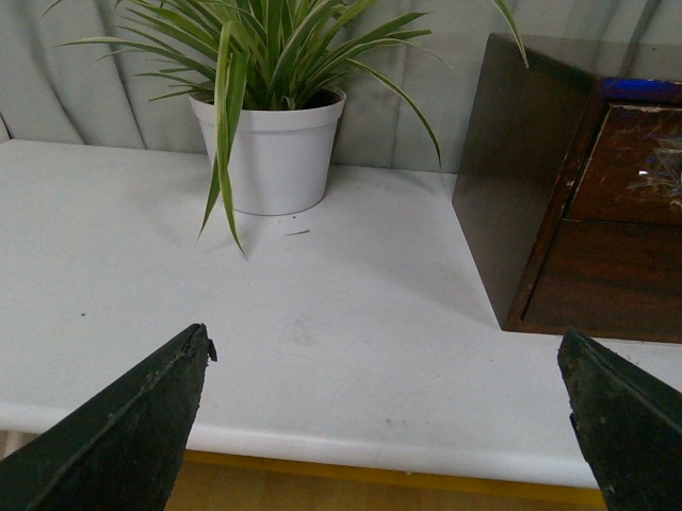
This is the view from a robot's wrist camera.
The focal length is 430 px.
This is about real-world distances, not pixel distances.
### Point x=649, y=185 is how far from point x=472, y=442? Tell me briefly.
My estimate is 20.8 centimeters.

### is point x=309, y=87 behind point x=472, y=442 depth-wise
yep

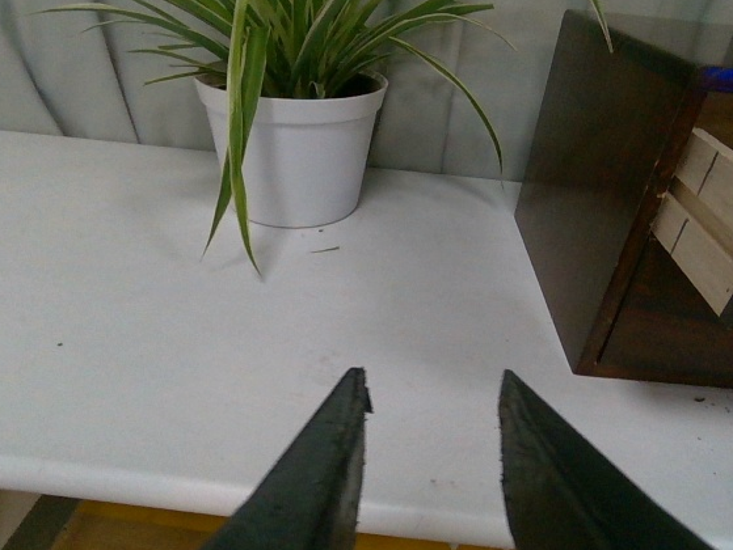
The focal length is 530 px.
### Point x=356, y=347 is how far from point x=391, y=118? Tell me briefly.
My estimate is 34.4 centimeters.

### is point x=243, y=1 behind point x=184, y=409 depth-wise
yep

